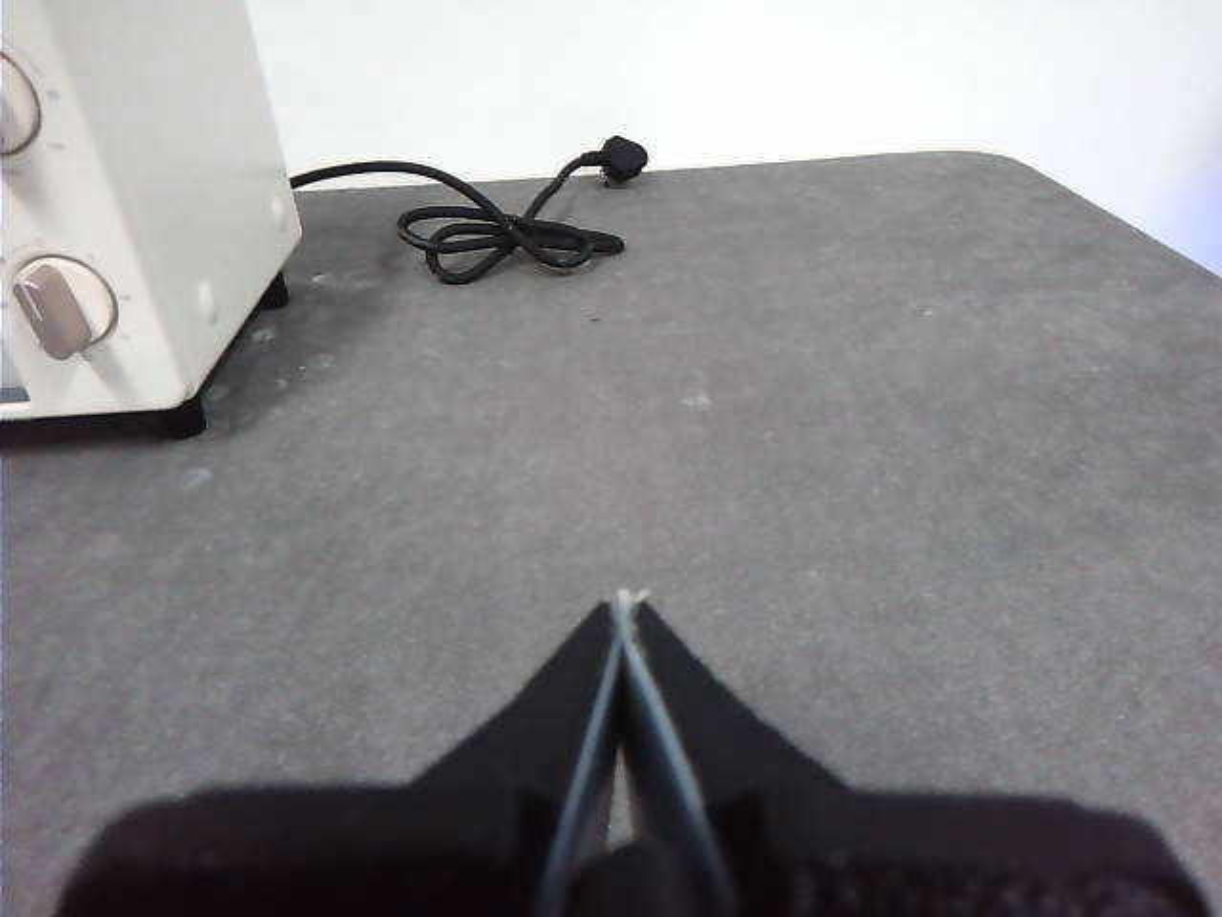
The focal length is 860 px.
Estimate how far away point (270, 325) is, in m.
0.493
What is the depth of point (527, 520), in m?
0.339
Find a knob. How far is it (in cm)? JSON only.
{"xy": [65, 300], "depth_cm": 32.7}
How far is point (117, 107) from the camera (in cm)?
32.1
